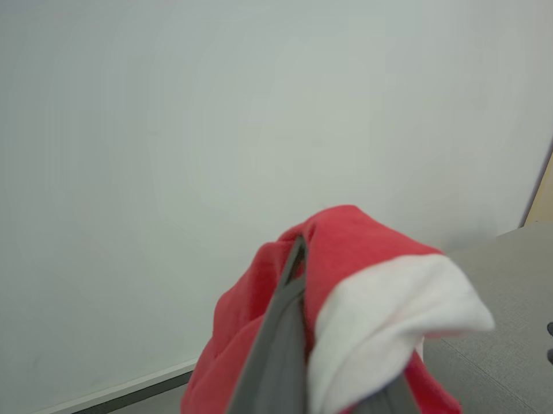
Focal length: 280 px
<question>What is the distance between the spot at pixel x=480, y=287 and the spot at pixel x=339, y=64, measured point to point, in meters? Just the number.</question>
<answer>0.574</answer>
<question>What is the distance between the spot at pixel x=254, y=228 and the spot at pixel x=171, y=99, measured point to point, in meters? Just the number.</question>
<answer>0.310</answer>
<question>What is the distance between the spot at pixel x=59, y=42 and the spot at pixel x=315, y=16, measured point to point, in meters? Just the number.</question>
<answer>0.435</answer>
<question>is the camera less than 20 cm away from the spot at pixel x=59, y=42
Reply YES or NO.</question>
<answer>NO.</answer>
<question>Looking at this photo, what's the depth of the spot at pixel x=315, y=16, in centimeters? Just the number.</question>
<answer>56.3</answer>
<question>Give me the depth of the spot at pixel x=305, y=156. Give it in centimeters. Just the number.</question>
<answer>65.9</answer>
